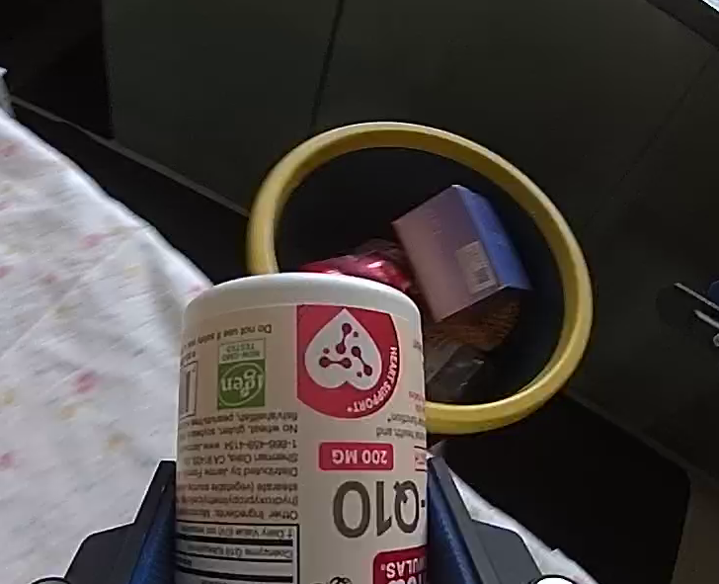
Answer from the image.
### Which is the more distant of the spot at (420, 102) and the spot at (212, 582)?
spot at (420, 102)

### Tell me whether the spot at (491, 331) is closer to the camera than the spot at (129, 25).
yes

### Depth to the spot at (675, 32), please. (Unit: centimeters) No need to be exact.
55

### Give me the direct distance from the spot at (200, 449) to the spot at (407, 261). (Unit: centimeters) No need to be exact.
35

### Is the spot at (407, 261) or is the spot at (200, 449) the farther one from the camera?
spot at (407, 261)

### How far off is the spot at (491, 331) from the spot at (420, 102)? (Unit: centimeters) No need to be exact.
42

